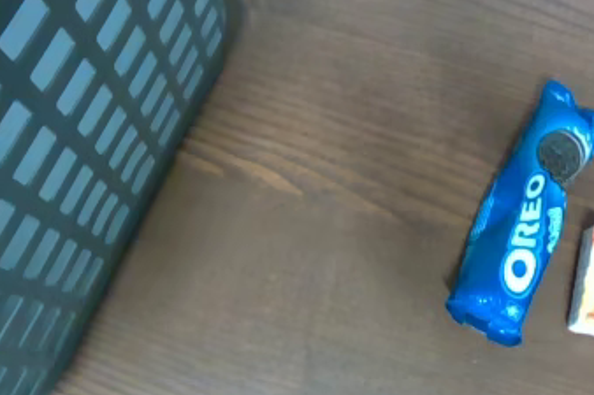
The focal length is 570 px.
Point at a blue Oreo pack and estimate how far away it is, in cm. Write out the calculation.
Position in the image: (517, 227)
Endpoints: (488, 194), (562, 228)
Size in the image = √((562 - 488)² + (228 - 194)²) = 81 px
Physical size ≈ 5.7 cm
Distance from the camera = focal length × physical size / size in the image = 570 × 5.7 / 81 = 40.1 cm
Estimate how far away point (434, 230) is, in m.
0.417
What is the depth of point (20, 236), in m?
0.265
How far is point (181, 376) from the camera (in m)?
0.389
